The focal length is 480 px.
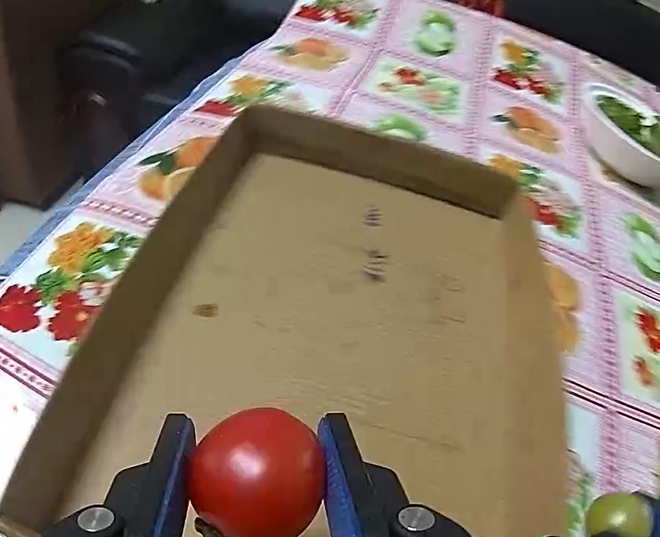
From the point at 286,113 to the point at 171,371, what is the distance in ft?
0.652

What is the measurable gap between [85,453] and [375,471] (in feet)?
0.460

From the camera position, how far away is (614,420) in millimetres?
240

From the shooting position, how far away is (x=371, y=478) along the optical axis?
94 mm

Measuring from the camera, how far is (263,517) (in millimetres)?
92

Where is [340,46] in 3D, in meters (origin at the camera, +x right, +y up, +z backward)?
(0.019, 0.253, -0.509)

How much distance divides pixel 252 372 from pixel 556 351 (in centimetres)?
15.1

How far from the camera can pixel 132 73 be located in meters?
1.120

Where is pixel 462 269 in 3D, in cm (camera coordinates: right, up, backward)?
(8.4, 0.0, -29.6)

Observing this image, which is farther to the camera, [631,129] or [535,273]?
[631,129]

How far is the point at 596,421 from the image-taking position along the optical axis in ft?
0.782

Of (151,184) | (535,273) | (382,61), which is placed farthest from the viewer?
(382,61)

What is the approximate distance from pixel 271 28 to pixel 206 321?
4.551 feet

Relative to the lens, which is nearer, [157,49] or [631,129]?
[631,129]

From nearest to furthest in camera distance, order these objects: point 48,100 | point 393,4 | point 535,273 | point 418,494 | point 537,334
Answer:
point 418,494 → point 537,334 → point 535,273 → point 393,4 → point 48,100

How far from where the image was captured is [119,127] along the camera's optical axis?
4.085 feet

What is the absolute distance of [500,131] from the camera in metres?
0.446

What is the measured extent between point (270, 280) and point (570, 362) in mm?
187

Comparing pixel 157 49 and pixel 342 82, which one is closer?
pixel 342 82

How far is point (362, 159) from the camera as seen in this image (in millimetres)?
336

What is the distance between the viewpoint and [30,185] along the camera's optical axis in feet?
4.143

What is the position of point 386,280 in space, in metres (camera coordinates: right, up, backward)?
(0.033, -0.007, -0.275)

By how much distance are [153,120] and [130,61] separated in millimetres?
179
